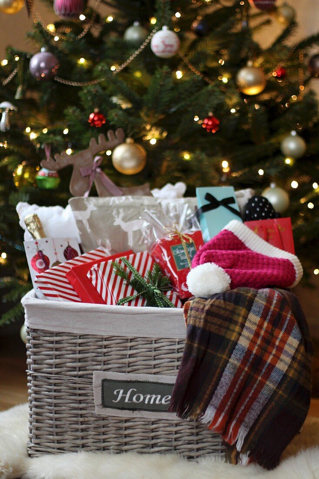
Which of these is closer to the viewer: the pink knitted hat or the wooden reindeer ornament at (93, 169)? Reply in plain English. Looks like the pink knitted hat.
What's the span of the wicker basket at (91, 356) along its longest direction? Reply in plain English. That's around 1.4 feet.
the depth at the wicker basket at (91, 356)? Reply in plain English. Its depth is about 4.0 feet.
